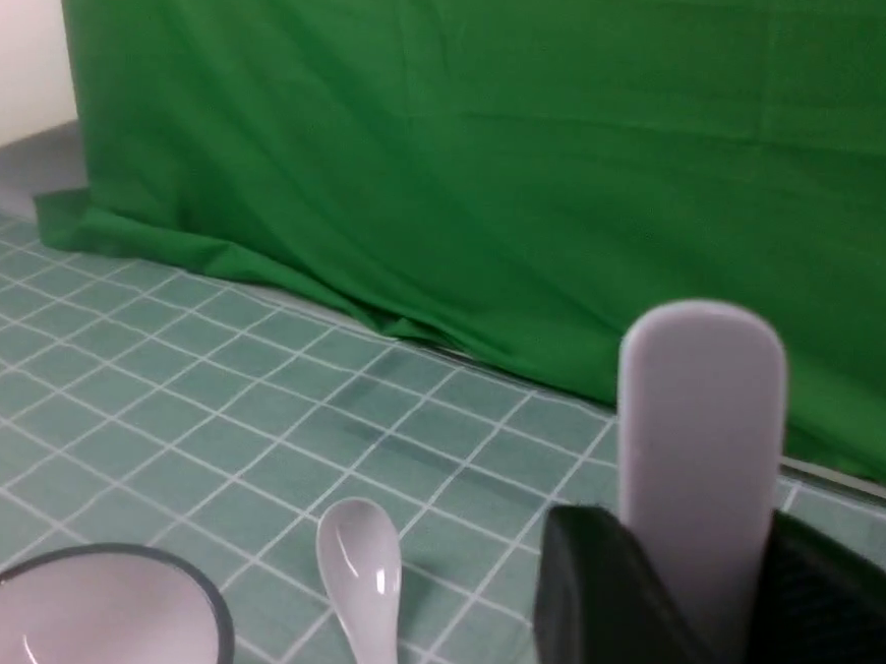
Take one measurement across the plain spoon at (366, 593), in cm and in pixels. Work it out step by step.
True size ≈ 3.2 cm
Edge pixels: (328, 593), (399, 593)
Size in pixels = 399 - 328 = 71 px
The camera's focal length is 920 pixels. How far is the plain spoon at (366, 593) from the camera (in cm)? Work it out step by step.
Depth = focal length · true size / size in pixels = 920 · 3.2 / 71 = 41.5 cm
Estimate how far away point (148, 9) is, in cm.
66.9
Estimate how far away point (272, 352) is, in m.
0.601
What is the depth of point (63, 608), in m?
0.371
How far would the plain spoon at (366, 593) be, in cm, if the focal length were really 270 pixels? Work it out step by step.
Depth = focal length · true size / size in pixels = 270 · 3.2 / 71 = 12.2 cm
